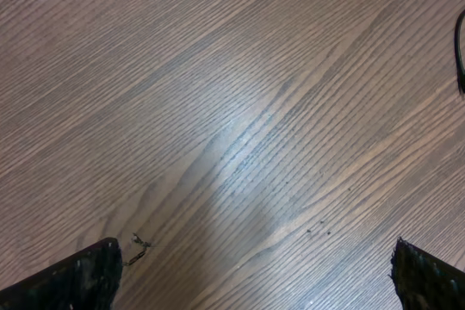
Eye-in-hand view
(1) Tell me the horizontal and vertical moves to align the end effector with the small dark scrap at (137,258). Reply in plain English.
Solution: To line the gripper up with the small dark scrap at (137,258), it should move 12.2 cm to the left and 14.2 cm down.
